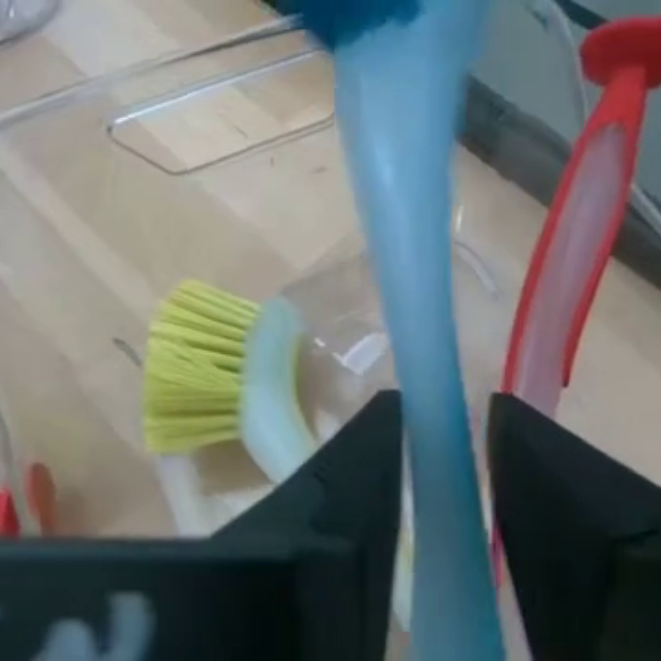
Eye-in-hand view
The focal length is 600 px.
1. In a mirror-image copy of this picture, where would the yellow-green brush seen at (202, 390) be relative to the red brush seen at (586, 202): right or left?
right
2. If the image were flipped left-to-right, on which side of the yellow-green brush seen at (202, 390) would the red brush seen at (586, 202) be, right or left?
left
